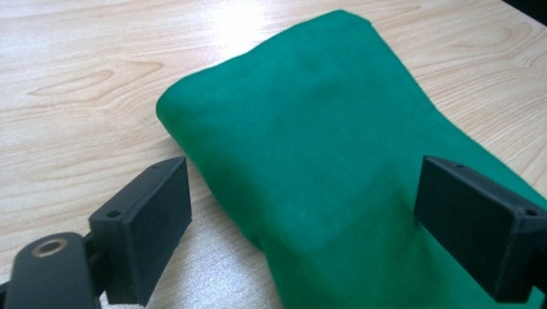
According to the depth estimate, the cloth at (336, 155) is 101 mm from the camera.
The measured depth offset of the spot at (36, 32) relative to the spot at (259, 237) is 62 mm.
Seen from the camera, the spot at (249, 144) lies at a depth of 95 mm.
